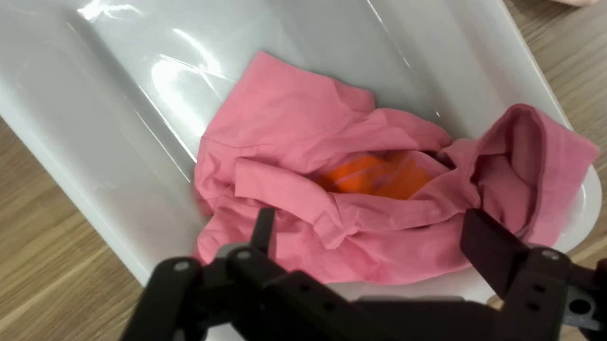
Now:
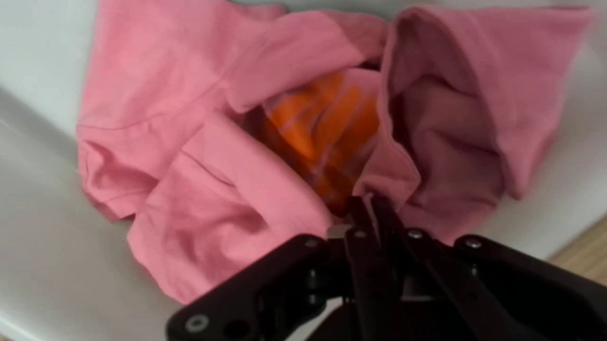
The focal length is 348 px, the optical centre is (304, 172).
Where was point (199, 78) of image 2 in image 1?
[305, 130]
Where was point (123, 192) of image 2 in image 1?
[217, 193]
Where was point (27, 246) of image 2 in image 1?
[149, 214]
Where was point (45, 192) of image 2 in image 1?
[157, 177]
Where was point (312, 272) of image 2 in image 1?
on the gripper
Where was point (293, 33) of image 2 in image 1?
[382, 123]
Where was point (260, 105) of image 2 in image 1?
[343, 160]
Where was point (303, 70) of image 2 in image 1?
[381, 147]
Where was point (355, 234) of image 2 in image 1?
on the gripper
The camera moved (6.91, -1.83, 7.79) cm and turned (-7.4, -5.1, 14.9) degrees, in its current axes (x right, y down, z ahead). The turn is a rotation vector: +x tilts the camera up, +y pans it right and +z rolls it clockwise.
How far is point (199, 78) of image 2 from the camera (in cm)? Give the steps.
Same point in image 1: (305, 130)
Lens distortion: small
Corrected for the turn = (305, 130) rotated by (7.4, 5.1, -14.9) degrees = (319, 81)
Disparity in x = 319 - 199 = 120 px
Pixels from centre = 319 - 304 = 15 px
Depth = (focal length * move right - pixels from centre * move ahead) / disparity = (348 * 6.91 - 15 * 7.79) / 120 = (2404.68 - 116.85) / 120 = 2287.83 / 120 = 19.1 cm
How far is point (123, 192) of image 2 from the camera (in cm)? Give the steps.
Same point in image 1: (217, 193)
Lens distortion: small
Corrected for the turn = (217, 193) rotated by (7.4, 5.1, -14.9) degrees = (252, 166)
Disparity in x = 252 - 123 = 129 px
Pixels from centre = 252 - 304 = -52 px
Depth = (focal length * move right - pixels from centre * move ahead) / disparity = (348 * 6.91 - (-52) * 7.79) / 129 = (2404.68 - (-405.08)) / 129 = 2809.76 / 129 = 21.8 cm
